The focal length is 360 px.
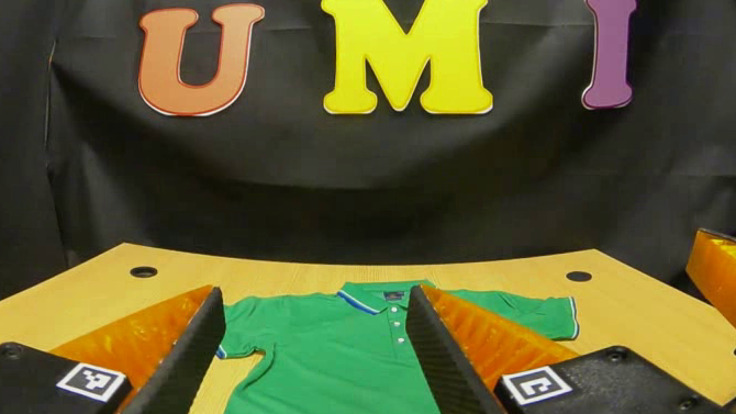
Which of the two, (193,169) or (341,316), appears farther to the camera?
(193,169)

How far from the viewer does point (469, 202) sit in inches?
27.40

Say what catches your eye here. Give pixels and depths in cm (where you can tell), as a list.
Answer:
- wooden table (637, 319)
- green shirt (335, 395): 34.5 cm

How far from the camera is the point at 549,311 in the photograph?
48.2 centimetres

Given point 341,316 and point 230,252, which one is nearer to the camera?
point 341,316

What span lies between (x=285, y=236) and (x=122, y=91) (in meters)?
0.522

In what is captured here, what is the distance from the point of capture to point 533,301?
52.3 cm

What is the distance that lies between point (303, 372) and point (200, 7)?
791mm

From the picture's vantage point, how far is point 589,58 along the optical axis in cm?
53.7

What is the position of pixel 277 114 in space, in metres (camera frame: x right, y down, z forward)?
(-0.177, -0.203, 0.649)

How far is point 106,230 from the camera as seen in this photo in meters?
0.722

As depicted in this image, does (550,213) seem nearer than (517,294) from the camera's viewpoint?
No

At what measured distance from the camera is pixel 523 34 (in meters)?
0.543

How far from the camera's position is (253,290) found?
1.904 ft

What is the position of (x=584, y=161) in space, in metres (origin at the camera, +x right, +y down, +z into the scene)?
(0.462, -0.080, 0.642)

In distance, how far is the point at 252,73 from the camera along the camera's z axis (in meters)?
0.627

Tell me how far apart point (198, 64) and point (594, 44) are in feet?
2.705

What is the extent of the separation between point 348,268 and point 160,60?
0.640 metres
